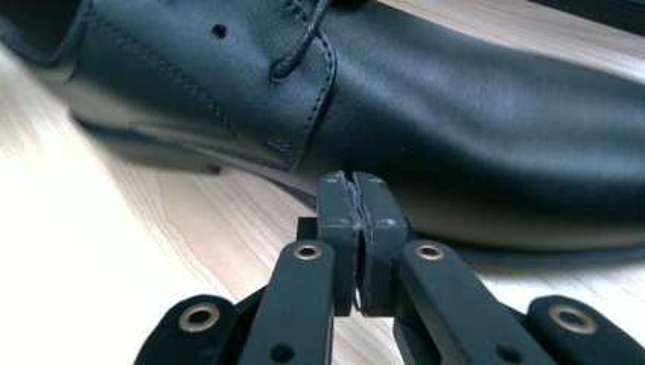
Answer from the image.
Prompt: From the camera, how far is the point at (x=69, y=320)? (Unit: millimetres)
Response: It's roughly 161 mm from the lens.

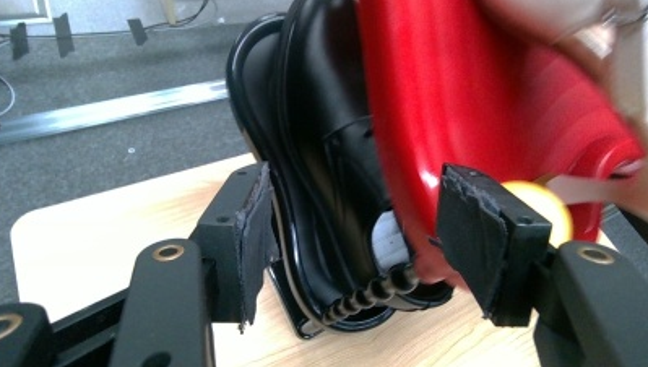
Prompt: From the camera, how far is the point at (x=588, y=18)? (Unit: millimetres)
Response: It's roughly 117 mm from the lens.

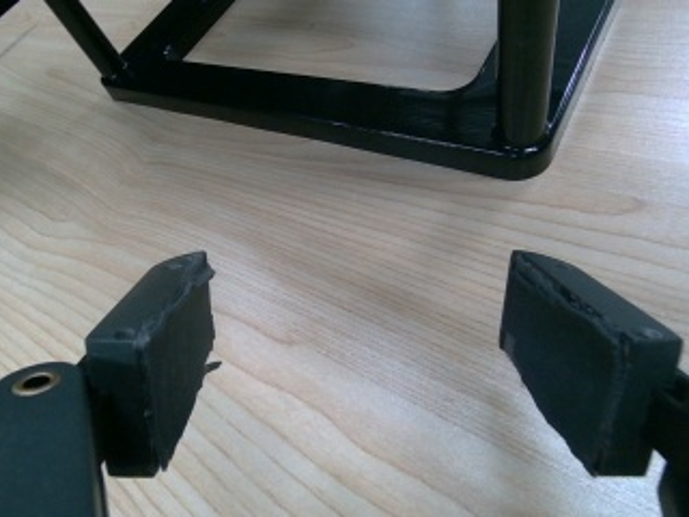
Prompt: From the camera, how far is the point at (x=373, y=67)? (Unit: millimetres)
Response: It's roughly 238 mm from the lens.

